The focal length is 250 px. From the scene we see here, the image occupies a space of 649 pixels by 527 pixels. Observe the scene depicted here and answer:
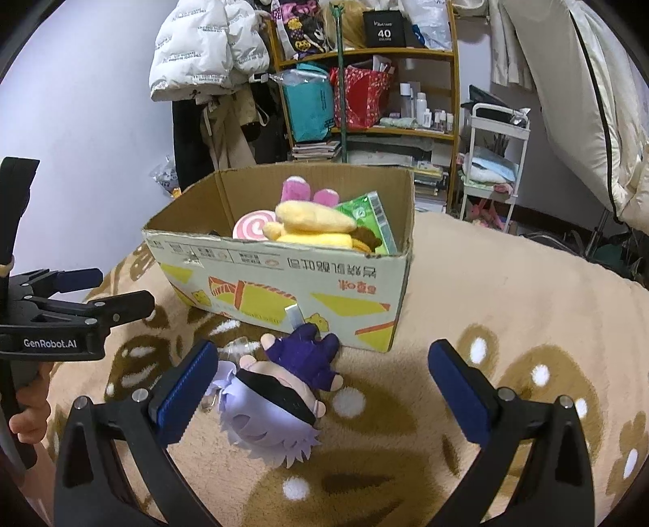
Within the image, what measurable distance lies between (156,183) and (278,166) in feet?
3.55

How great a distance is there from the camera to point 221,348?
228mm

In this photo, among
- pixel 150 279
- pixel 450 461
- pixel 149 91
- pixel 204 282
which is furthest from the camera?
pixel 149 91

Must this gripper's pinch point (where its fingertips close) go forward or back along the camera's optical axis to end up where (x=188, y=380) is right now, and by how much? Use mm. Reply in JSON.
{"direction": "back", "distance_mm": 55}

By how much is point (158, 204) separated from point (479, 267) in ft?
4.29

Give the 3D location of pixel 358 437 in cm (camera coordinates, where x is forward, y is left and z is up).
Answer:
(15.7, -2.7, -12.8)

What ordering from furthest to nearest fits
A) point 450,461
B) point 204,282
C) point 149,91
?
point 149,91
point 204,282
point 450,461

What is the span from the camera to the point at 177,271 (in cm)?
21.6

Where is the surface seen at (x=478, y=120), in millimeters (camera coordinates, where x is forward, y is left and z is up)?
(520, -448, 429)

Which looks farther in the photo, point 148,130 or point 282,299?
point 148,130

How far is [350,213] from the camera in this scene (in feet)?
0.74

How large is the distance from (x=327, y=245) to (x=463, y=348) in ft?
0.52

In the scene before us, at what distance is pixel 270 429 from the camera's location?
13.5 centimetres

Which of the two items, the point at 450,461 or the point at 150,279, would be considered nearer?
the point at 450,461

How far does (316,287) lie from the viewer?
0.549ft

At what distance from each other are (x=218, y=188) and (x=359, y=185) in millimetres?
184

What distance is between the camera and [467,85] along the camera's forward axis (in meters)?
0.72

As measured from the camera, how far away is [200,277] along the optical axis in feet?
0.68

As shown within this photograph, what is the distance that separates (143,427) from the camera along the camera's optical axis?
46 millimetres

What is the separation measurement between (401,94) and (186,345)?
1.01 m

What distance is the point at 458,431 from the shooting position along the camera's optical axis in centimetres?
14.2

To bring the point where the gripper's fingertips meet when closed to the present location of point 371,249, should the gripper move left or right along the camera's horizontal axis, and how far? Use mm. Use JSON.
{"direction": "right", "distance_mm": 34}

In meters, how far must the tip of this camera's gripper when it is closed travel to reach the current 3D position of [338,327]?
0.07

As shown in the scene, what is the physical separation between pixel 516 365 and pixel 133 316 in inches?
12.08

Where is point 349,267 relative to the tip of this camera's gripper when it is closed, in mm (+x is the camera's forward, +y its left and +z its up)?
(17, -14, 37)

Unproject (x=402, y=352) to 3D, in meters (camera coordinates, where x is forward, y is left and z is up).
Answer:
(0.203, -0.070, -0.073)

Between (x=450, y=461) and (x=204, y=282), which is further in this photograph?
(x=204, y=282)
